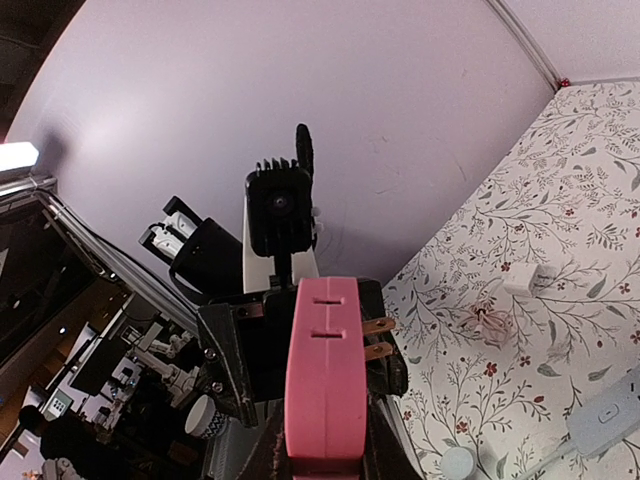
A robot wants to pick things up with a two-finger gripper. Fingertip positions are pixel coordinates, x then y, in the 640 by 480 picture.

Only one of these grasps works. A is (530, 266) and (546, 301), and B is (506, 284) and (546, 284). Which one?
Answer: B

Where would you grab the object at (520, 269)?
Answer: [[503, 300], [548, 264]]

